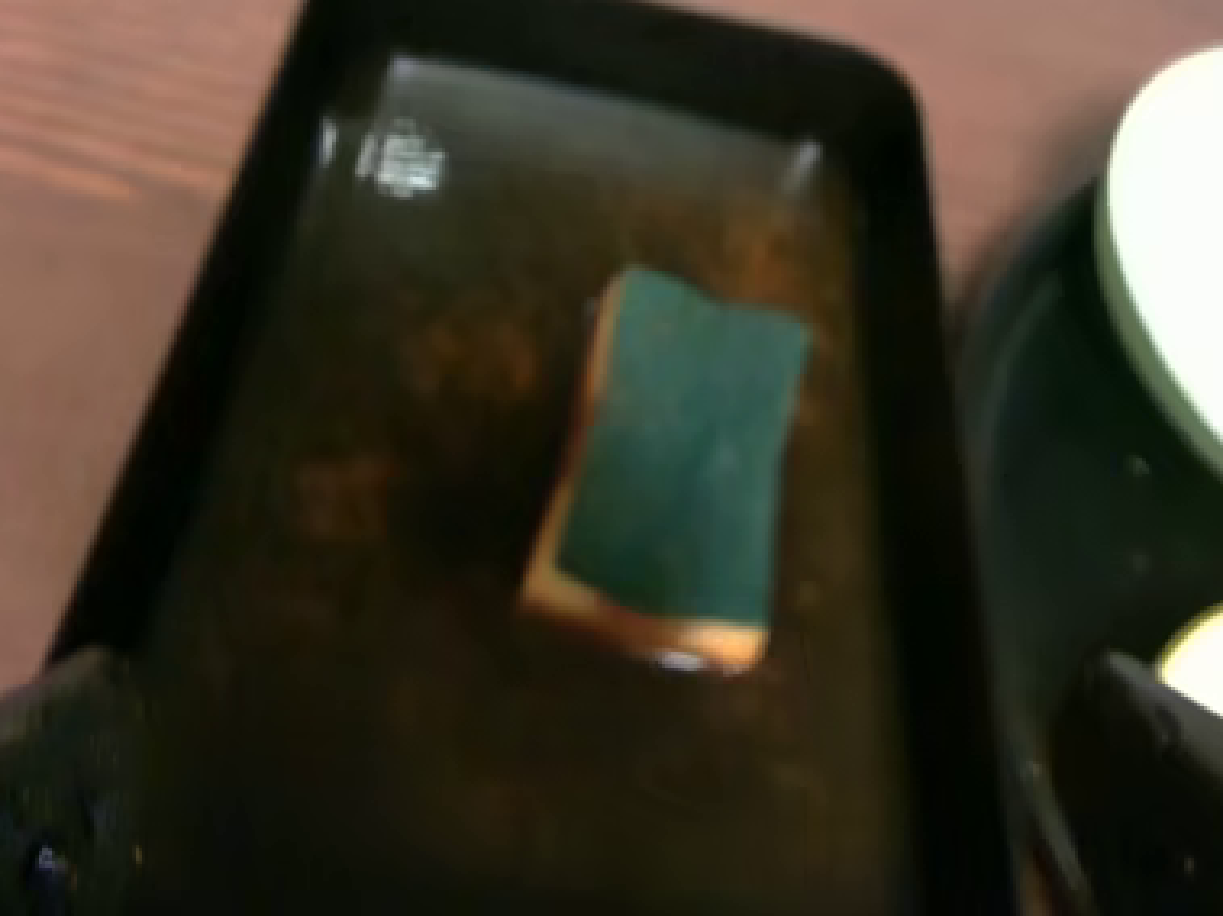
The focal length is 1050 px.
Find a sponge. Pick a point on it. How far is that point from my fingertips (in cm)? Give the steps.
Where the fingertips would meet: at (592, 708), depth ~ 9.5 cm
Sponge: at (653, 540), depth ~ 23.2 cm
Forward = object depth - fingertip depth = 23.2 - 9.5 = 13.7 cm
Right of the fingertips ~ 1.2 cm
Down from the fingertips ~ 1.1 cm
Total distance = sqrt(forward**2 + right**2 + down**2) = sqrt(13.7**2 + 1.2**2 + 1.1**2) = 13.8 cm
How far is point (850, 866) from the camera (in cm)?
22.7
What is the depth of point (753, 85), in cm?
33.9
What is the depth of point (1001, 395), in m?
0.312
